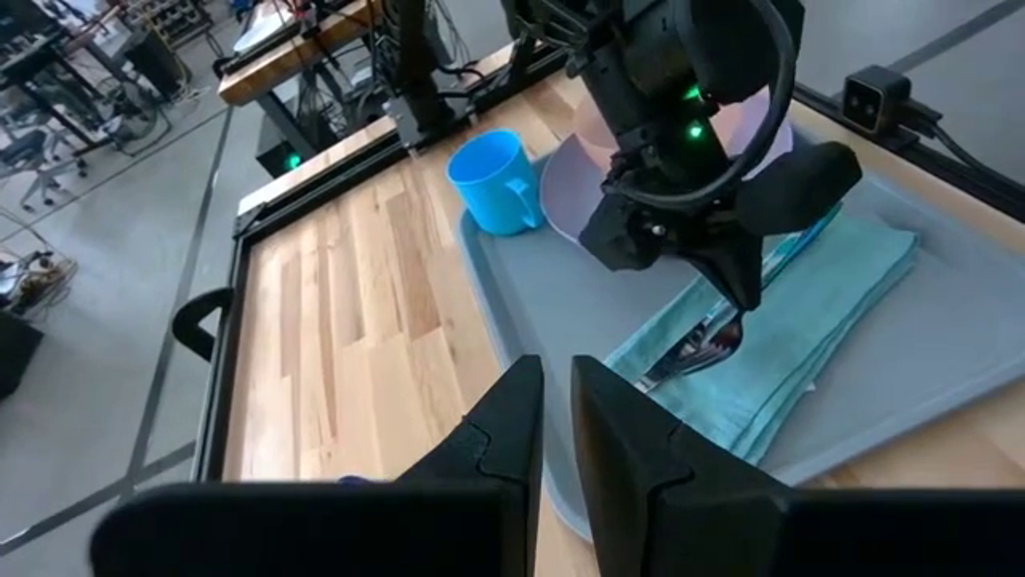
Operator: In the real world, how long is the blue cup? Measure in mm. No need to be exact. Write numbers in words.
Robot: one hundred eighteen millimetres
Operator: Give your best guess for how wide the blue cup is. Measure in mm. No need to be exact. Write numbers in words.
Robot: seventy-eight millimetres
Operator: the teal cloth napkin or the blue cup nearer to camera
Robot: the teal cloth napkin
